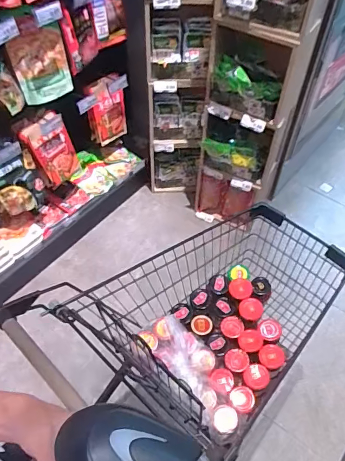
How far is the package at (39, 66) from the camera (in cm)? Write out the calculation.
Edges: (28, 30), (52, 102)
True size ≈ 25.8 cm
Size in the image = sqrt((52 - 28)^2 + (102 - 30)^2) = 76 px
Focal length ≈ 390 px
Depth = focal length * true size / size in the image = 390 * 25.8 / 76 = 132.4 cm
